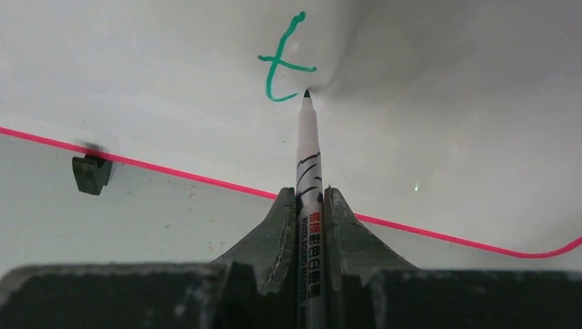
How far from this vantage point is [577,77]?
6.07 inches

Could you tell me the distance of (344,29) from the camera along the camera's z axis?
0.156 meters

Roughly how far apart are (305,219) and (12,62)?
0.591 ft

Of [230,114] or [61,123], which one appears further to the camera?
[61,123]

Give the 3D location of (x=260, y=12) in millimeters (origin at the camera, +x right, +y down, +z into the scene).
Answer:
(-12, -62, 156)

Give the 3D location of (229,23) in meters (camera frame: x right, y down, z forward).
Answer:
(-0.026, -0.059, 0.162)

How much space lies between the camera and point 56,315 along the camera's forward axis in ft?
0.110

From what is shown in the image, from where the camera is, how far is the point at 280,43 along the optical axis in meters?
0.165

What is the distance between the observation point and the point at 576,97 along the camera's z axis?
16.2 centimetres

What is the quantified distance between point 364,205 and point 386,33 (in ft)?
0.409

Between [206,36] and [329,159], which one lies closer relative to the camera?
[206,36]

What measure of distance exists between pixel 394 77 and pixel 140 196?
194 millimetres

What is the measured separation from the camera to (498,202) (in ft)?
0.738

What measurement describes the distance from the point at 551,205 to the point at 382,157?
0.107 m

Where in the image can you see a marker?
(308, 150)

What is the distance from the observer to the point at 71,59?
0.190 metres

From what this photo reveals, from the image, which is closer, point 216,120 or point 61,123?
point 216,120

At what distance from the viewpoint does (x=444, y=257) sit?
0.293m
